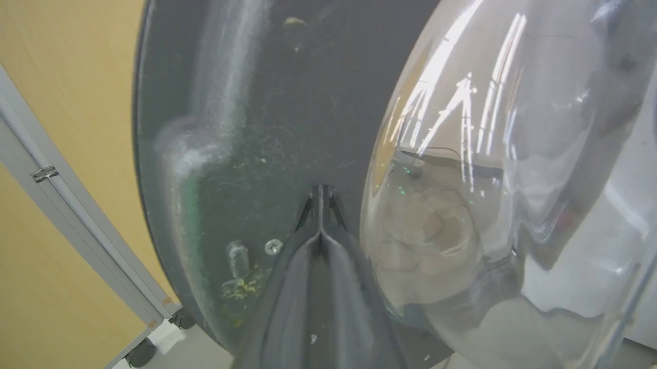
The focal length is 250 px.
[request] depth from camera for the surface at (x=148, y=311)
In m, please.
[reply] ~0.482 meters
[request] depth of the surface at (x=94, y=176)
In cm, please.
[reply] ~35.6 centimeters
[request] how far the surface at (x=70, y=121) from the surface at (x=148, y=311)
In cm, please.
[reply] ~37.7 centimeters
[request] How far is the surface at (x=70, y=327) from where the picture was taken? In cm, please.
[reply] ~40.1 centimeters
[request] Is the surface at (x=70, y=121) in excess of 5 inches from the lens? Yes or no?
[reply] yes
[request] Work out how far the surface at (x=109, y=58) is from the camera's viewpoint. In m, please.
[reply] ~0.324 meters
